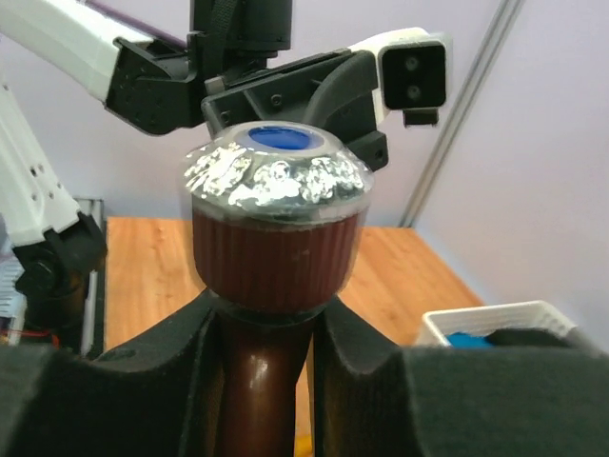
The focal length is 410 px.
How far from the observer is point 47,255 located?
0.424 meters

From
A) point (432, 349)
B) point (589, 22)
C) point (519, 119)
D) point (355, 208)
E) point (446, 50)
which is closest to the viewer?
point (432, 349)

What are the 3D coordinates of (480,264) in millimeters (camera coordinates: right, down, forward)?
(372, 76, 880)

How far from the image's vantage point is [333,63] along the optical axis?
229 millimetres

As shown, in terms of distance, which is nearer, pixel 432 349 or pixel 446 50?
pixel 432 349

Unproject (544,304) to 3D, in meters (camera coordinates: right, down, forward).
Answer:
(0.424, 0.134, 0.735)

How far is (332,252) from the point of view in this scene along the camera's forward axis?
0.084 metres

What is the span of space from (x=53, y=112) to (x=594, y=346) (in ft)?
3.144

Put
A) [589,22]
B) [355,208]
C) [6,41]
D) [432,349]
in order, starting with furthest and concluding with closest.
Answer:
[589,22]
[6,41]
[355,208]
[432,349]

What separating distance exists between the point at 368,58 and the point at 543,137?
2.218 ft

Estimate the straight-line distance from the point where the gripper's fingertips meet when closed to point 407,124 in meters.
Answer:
0.180

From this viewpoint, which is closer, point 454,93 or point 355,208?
point 355,208

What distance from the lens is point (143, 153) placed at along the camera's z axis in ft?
2.424

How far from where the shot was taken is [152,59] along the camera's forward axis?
0.300 meters

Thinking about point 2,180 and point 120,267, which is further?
point 120,267

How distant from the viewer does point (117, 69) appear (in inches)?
12.01

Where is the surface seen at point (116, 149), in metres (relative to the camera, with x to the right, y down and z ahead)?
(-0.337, -0.141, 0.718)

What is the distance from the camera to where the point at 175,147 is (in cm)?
75.4

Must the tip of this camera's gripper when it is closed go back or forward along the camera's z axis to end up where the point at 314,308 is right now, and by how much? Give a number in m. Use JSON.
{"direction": "back", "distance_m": 0.055}

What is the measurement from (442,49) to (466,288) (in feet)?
2.362

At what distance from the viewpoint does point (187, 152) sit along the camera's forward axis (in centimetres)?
76.7

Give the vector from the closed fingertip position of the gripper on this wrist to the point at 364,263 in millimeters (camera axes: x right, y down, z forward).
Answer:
(135, 53, 698)

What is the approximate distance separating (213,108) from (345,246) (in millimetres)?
152

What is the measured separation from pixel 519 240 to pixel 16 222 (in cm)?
81.6

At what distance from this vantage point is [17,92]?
615 mm

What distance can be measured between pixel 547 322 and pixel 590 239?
0.519 ft

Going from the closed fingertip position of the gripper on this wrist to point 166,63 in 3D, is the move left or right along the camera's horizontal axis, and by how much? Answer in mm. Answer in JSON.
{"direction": "left", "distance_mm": 94}
